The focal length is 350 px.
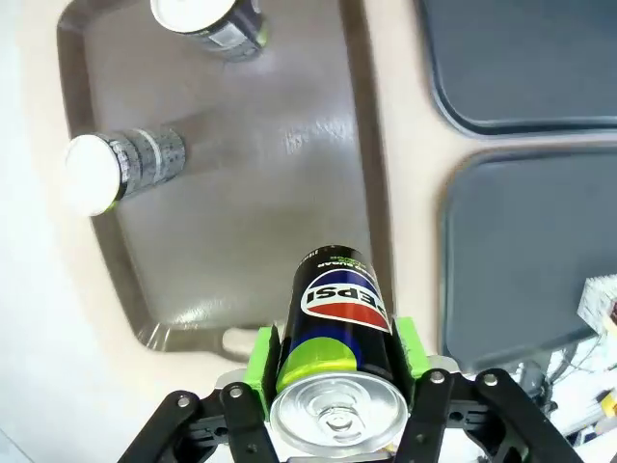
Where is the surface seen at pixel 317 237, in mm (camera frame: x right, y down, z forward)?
(9, 1, 328)

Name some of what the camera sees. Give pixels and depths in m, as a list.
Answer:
- can [337,319]: 0.129 m

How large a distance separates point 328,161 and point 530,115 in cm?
20.5

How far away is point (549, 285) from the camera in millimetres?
339

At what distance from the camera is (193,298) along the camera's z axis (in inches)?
14.13

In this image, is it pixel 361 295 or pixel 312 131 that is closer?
pixel 361 295

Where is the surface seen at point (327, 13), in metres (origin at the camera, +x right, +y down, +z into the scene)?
(0.016, -0.188, 0.254)

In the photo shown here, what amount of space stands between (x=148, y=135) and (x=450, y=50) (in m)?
0.262

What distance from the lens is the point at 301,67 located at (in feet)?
0.894

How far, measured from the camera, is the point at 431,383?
0.310 ft

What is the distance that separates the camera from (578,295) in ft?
1.128

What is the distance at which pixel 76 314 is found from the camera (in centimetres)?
38.4

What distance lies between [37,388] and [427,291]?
2.246ft

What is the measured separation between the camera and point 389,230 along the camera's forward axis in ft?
1.031

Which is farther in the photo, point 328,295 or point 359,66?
point 359,66

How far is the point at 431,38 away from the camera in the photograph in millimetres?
257

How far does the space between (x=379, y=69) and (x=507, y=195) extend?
0.172m

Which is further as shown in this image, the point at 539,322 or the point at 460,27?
the point at 539,322
